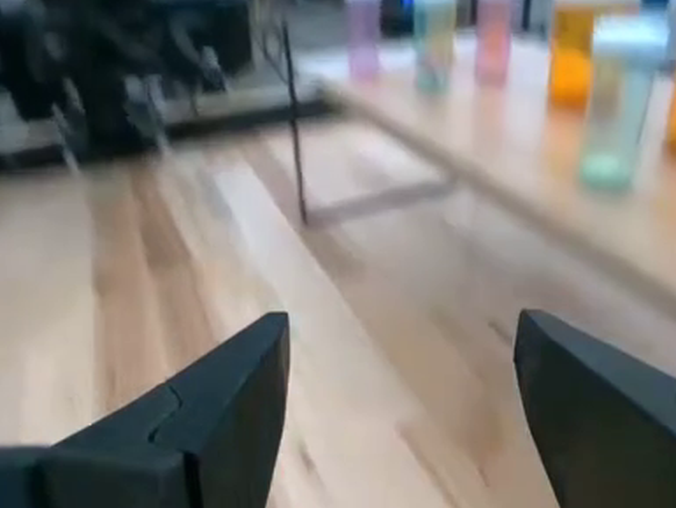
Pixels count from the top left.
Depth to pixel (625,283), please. ~18.4 cm.
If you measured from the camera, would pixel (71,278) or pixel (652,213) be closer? Pixel (652,213).
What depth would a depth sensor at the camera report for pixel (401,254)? ~47.7 cm.
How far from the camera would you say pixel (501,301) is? ~41.1 cm.
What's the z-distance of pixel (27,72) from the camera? ~97.8 cm.
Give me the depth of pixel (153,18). ~54.8 cm.
